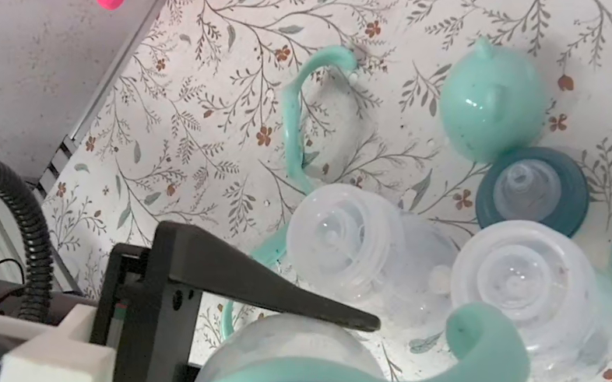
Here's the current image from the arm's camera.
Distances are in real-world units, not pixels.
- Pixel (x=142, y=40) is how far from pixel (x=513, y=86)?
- Pixel (x=513, y=86) and pixel (x=142, y=40) sit about 17.4 inches from each other.
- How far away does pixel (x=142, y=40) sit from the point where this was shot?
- Pixel (x=142, y=40) appears at a camera distance of 24.9 inches.
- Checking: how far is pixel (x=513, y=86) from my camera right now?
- From the viewpoint of this photo, pixel (x=513, y=86) is 13.4 inches away.
